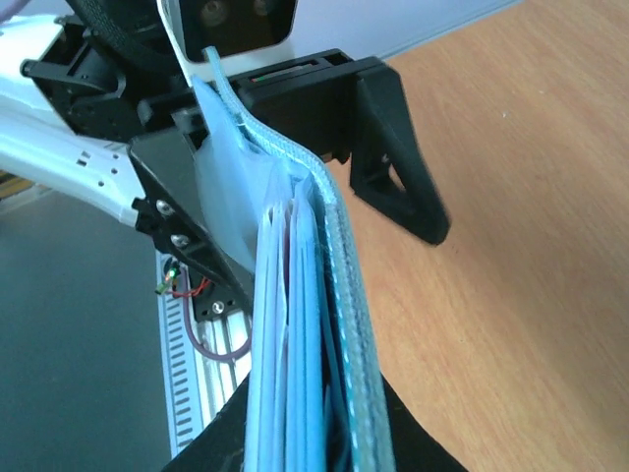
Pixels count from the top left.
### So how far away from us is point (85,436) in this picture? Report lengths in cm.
45.2cm from the camera.

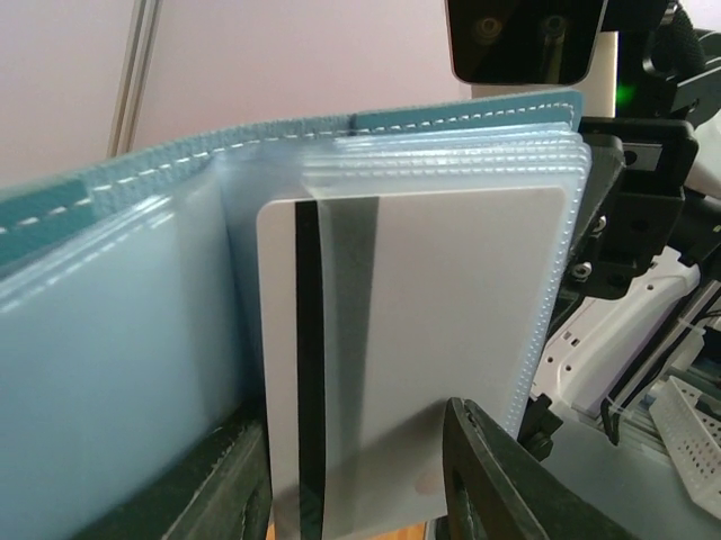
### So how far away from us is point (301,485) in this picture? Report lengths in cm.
9.0cm from the camera.

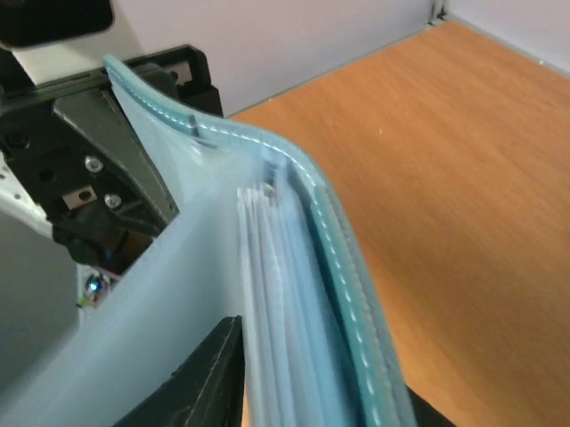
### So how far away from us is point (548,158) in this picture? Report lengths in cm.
48.4cm from the camera.

